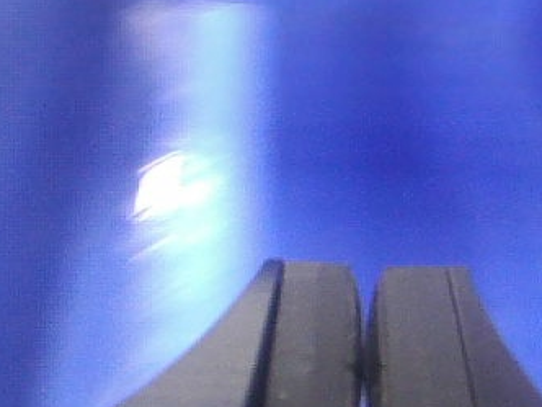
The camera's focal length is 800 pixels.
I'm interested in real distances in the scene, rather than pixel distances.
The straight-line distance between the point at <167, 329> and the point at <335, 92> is 208 mm.
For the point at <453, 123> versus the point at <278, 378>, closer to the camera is the point at <278, 378>.
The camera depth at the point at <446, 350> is 100 mm.
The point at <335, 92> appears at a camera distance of 529 mm.
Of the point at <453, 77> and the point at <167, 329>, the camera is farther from the point at <453, 77>.
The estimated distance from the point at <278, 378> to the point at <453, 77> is 479 mm.
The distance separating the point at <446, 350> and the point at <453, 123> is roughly 435 mm.
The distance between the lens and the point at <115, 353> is 387 mm.
